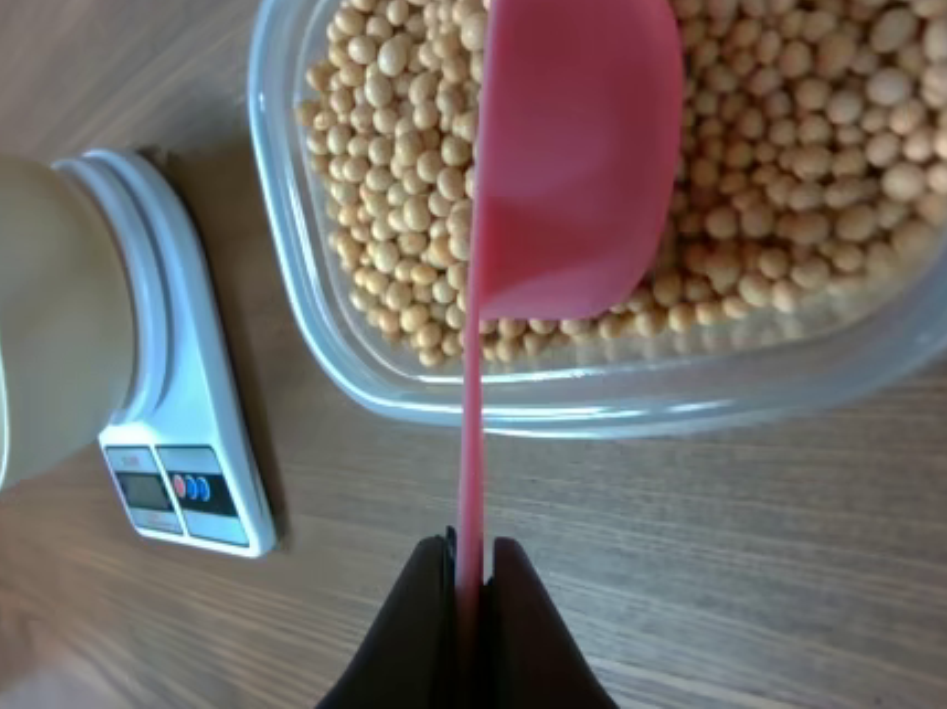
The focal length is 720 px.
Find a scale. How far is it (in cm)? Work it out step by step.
Position in the image: (177, 453)
Edges: (100, 151), (203, 549)
Size in pixels = √((203 - 100)² + (549 - 151)²) = 411 px
Real size ≈ 21.4 cm
Distance from the camera = focal length · real size / size in pixels = 720 · 21.4 / 411 = 37.5 cm
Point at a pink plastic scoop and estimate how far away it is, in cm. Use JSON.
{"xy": [583, 69], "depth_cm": 11.4}
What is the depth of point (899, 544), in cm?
16.8
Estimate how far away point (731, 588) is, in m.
0.199
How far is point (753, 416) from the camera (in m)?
0.118
